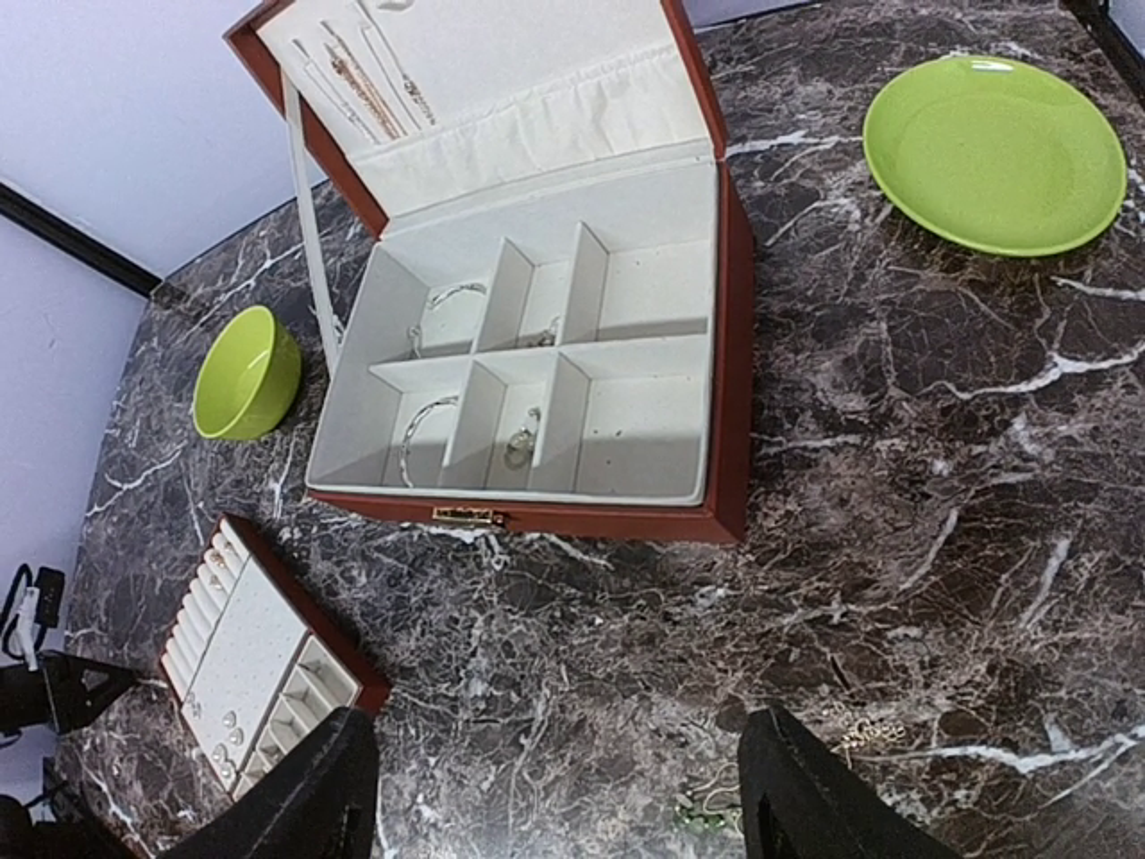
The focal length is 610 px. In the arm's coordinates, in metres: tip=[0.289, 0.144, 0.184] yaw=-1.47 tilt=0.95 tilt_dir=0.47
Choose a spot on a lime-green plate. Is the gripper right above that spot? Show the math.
Lime-green plate: pixel (995, 156)
Spot straight below the gripper: (748, 698)
Offset right in the picture: about 0.181 m
Offset up in the picture: about 0.244 m
Picture right, in the arm's axes = (cos(yaw), sin(yaw)) = (cos(-1.47), sin(-1.47)) = (0.101, -0.995)
Picture up, in the arm's axes = (-sin(yaw), cos(yaw)) = (0.995, 0.101)
Move = offset right * picture right + offset up * picture up = 0.181 * (0.101, -0.995) + 0.244 * (0.995, 0.101) = (0.261, -0.155) m
Target = tip + move = (0.289, 0.144) + (0.261, -0.155) = (0.550, -0.011) m
Distance to move = sqrt(0.261^2 + (-0.155)^2) = 0.304 m
Lined up (within 0.02 m)? 0.304 >= 0.02, so no
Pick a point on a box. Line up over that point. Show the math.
Box: pixel (542, 374)
Spot straight below the gripper: (748, 698)
Offset right in the picture: about -0.091 m
Offset up in the picture: about 0.170 m
Picture right, in the arm's axes = (cos(yaw), sin(yaw)) = (cos(-1.47), sin(-1.47)) = (0.101, -0.995)
Picture up, in the arm's axes = (-sin(yaw), cos(yaw)) = (0.995, 0.101)
Move = offset right * picture right + offset up * picture up = -0.091 * (0.101, -0.995) + 0.170 * (0.995, 0.101) = (0.160, 0.108) m
Target = tip + move = (0.289, 0.144) + (0.160, 0.108) = (0.449, 0.252) m
Distance to move = sqrt(0.160^2 + 0.108^2) = 0.193 m
Lined up already (within 0.02 m)? 0.193 >= 0.02, so no
